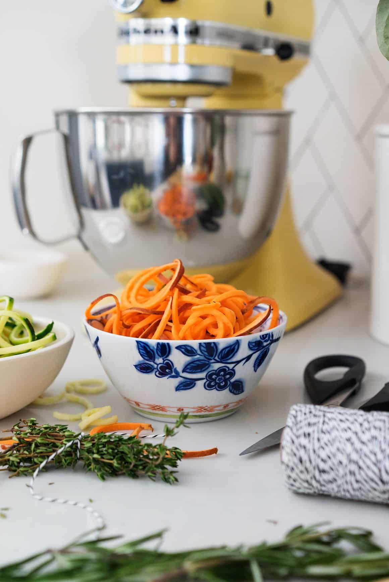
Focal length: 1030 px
Operator: how long is the stainless steel mixing bowl @ (169, 183) actually, not in the image
Answer in a sentence.
Robot: End to end, the stainless steel mixing bowl @ (169, 183) spans about 238 millimetres.
Operator: Work out how far the chrome mixer band @ (209, 35) is from the camera's viewpoint. Answer in a sentence.
Robot: Looking through the camera, the chrome mixer band @ (209, 35) is about 883 millimetres away.
Operator: Determine whether the stainless steel mixing bowl @ (169, 183) or the loose twine string @ (70, 501) is closer to the camera. Answer in a sentence.
Robot: From the camera's viewpoint, the closer of the stainless steel mixing bowl @ (169, 183) and the loose twine string @ (70, 501) is the loose twine string.
